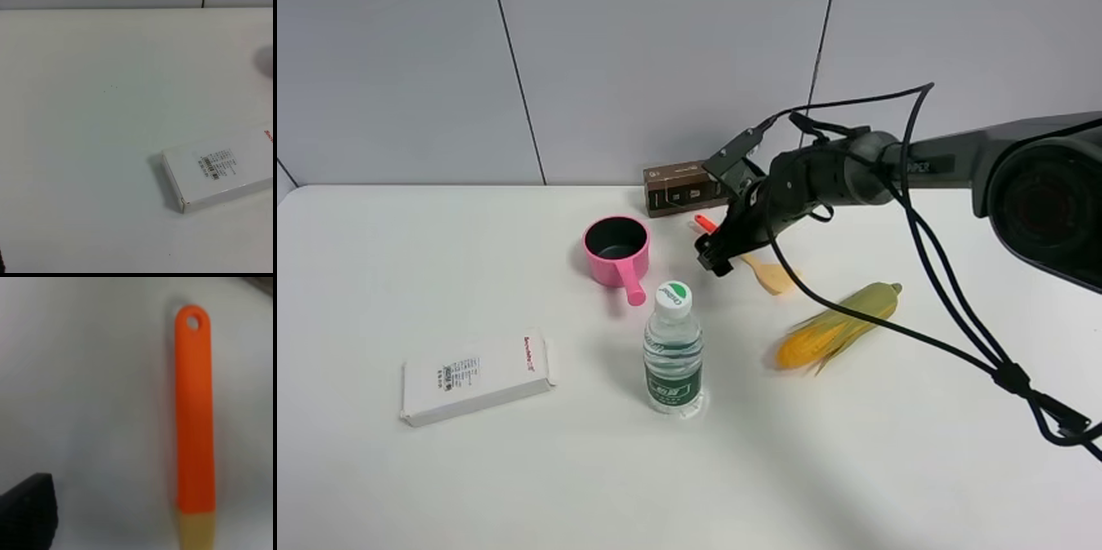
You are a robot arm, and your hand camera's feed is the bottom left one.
[INFO] gripper advance to level with the handle at 194,414: 0.9 inches
[INFO] shift to point the gripper at the handle at 194,414: Right by 0.1 inches; up by 0.9 inches
